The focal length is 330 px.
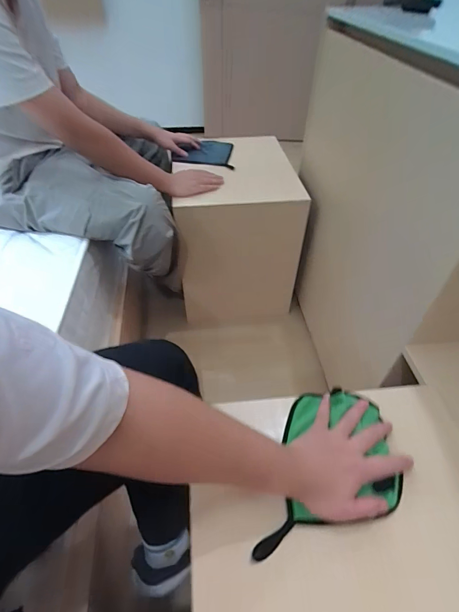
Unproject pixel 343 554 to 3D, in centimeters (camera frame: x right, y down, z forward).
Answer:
(13.7, 29.9, 40.2)

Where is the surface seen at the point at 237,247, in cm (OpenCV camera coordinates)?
(2.5, -18.8, 107.7)

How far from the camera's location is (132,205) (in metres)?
0.785

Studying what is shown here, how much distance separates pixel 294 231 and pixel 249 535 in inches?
32.57

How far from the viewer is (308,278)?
117.5 cm

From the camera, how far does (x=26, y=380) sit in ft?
0.775

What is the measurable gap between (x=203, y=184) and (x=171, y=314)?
0.502 metres

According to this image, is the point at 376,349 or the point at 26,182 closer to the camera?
the point at 26,182

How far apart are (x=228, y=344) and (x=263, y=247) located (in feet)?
1.331

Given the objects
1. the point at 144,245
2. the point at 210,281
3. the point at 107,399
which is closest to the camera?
the point at 107,399

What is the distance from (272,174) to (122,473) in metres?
1.024

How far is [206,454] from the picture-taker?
0.370m

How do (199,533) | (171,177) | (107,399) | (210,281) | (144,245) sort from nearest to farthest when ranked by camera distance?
(107,399)
(199,533)
(144,245)
(171,177)
(210,281)

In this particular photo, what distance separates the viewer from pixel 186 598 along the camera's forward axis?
0.729 meters

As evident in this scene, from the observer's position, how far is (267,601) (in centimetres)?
38.6

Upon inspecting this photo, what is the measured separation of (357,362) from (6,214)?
3.974 feet

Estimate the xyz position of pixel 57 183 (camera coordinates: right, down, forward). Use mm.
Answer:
(-425, -303, 826)

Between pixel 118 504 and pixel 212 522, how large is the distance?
1.682 ft

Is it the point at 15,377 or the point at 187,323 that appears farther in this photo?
the point at 187,323

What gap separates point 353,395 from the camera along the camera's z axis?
529mm

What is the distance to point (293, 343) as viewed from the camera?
1.285 meters

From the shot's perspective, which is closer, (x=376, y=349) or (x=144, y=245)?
(x=144, y=245)

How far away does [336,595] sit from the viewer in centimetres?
38.5
